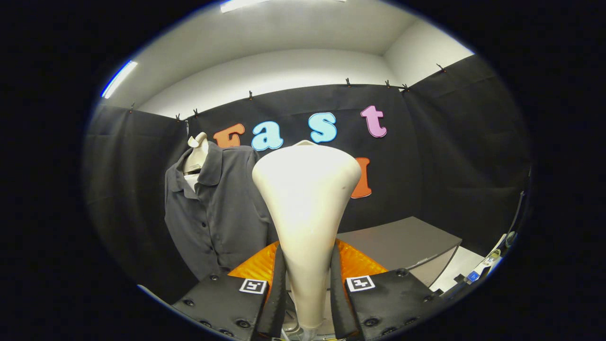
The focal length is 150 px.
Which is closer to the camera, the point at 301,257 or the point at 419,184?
the point at 301,257

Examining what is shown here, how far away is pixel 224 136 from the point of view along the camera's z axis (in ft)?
2.94

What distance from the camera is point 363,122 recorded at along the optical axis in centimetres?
87.1

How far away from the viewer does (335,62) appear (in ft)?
3.32

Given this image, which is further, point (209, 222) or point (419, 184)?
point (419, 184)

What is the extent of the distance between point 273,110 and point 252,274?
994 mm

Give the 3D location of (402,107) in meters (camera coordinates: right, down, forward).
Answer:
(0.703, -0.556, 0.864)

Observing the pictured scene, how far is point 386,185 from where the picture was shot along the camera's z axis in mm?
858

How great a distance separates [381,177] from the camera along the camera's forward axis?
2.817ft

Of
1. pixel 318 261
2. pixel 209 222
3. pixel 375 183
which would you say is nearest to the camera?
pixel 318 261

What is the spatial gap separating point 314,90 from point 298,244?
1050 millimetres

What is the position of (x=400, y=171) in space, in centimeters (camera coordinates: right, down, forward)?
(60.4, -1.0, 86.0)

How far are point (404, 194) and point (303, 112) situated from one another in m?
0.90

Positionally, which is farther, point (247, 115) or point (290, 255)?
point (247, 115)

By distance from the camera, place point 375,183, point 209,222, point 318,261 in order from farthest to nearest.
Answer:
1. point 375,183
2. point 209,222
3. point 318,261

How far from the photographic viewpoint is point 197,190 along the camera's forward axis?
1.350ft

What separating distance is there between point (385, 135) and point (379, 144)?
0.10m

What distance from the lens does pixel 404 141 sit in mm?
862

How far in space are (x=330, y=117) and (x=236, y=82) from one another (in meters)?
0.97

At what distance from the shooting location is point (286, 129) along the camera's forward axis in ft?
2.89

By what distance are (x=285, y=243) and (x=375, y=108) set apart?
3.473ft

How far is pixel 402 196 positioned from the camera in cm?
85.8

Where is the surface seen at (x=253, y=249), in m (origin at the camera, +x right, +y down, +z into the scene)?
(-0.180, 0.292, 0.425)
